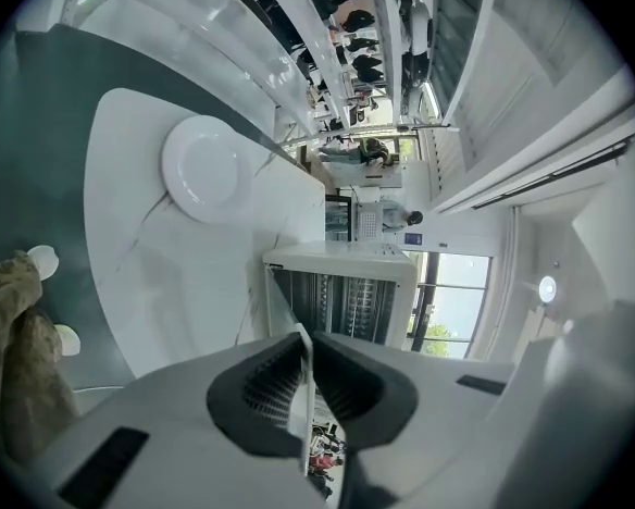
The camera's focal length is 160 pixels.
**Question:** I want to know how far the spot at pixel <259, 116> is from the camera. Round it. Reply in plain English.
**Answer:** Estimated at 129cm.

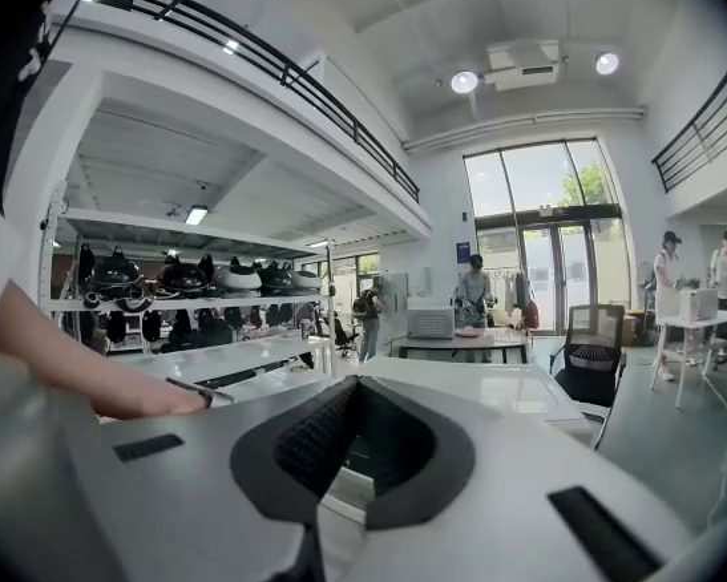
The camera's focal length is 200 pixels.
**Question:** I want to know how far the spot at pixel <513, 158> is from the camera. Round it. Reply in plain English.
**Answer:** Estimated at 358cm.

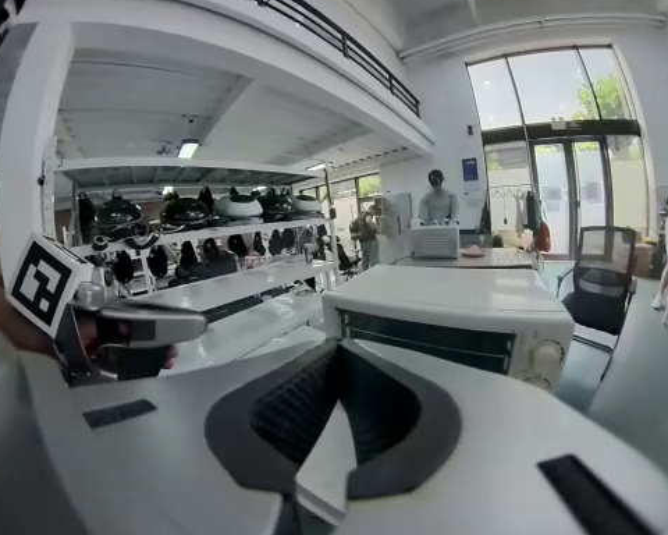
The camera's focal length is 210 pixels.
**Question:** I want to know how far the spot at pixel <448, 266> is from the camera. Round it. Reply in plain English.
**Answer:** Estimated at 151cm.

